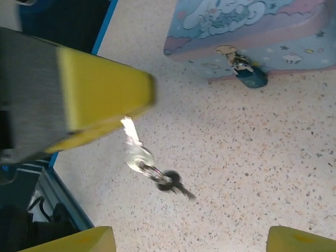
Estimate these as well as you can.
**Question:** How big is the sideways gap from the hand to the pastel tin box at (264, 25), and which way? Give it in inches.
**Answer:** 2.3 inches to the right

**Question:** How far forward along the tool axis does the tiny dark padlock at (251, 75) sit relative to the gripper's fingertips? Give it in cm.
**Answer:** about 19.3 centimeters

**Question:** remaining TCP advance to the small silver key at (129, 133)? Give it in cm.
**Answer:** about 4.8 centimeters

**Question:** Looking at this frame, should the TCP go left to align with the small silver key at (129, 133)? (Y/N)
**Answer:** Y

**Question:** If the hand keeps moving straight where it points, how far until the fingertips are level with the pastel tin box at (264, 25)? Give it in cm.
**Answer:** about 15.1 centimeters

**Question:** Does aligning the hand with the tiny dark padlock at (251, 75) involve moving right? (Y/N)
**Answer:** Y

